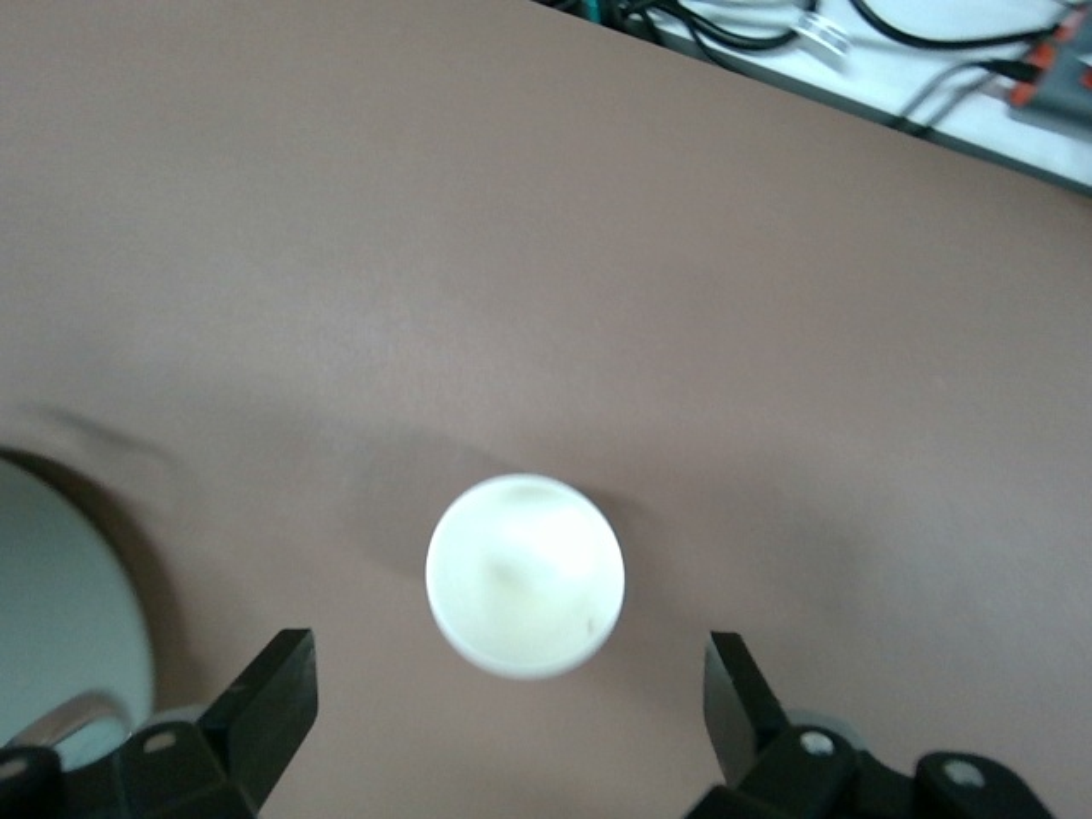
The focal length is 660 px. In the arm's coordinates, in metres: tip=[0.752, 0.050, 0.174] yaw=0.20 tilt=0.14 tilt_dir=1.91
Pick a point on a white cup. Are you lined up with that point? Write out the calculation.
White cup: pixel (524, 572)
Spot straight below the gripper: (532, 579)
Gap right in the image ≈ -0.004 m
Gap up in the image ≈ 0.003 m
Image right, in the arm's axes = (cos(yaw), sin(yaw)) = (cos(0.20), sin(0.20)) = (0.980, 0.199)
Image up, in the arm's axes = (-sin(yaw), cos(yaw)) = (-0.199, 0.980)
Move = gap right × image right + gap up × image up = -0.004 × (0.980, 0.199) + 0.003 × (-0.199, 0.980) = (-0.005, 0.002) m
Goal = tip + move = (0.752, 0.050) + (-0.005, 0.002) = (0.747, 0.052) m
Length of the move = √((-0.005)² + 0.002²) = 0.005 m
Lined up (within 0.02 m)? 0.005 < 0.02, so yes
